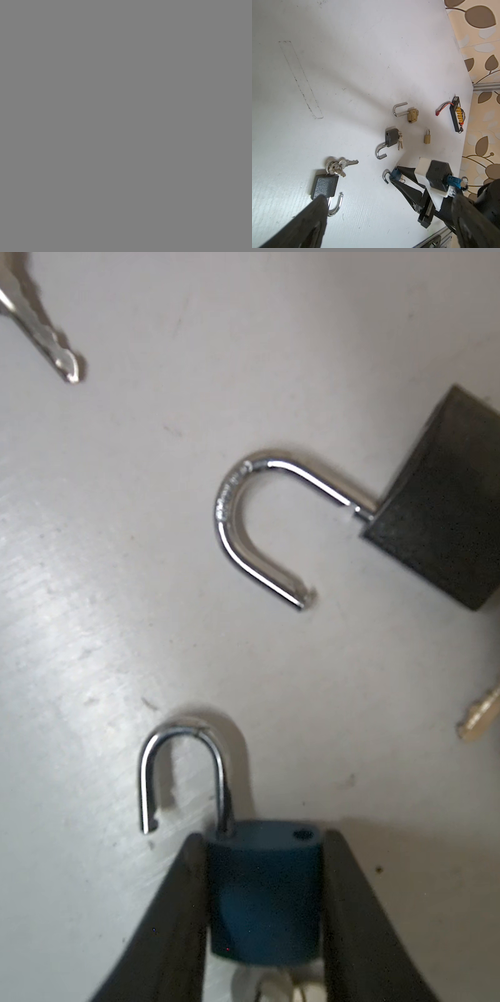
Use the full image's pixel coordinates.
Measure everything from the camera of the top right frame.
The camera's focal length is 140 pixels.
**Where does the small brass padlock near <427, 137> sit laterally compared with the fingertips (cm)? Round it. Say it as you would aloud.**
right eleven centimetres

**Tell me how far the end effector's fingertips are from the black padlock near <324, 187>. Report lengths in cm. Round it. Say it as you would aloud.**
thirteen centimetres

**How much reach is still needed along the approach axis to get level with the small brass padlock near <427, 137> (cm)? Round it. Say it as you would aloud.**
twenty-nine centimetres

